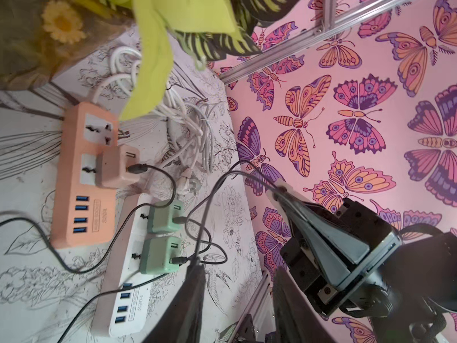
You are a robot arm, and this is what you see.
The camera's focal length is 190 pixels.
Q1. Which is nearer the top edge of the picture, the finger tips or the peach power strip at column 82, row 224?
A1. The peach power strip at column 82, row 224 is closer to the top edge than the finger tips.

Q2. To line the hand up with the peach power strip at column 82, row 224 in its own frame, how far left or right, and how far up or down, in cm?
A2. You'd move 16.9cm left and 5.6cm down.

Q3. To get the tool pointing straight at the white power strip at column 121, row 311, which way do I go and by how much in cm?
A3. Shift it 13.8cm left and 15.0cm down.

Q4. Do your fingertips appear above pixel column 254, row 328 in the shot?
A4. Yes.

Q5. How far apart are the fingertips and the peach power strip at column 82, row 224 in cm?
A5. Something like 20.3cm.

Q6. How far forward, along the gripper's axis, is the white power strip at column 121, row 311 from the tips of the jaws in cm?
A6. Close to 6.6cm.

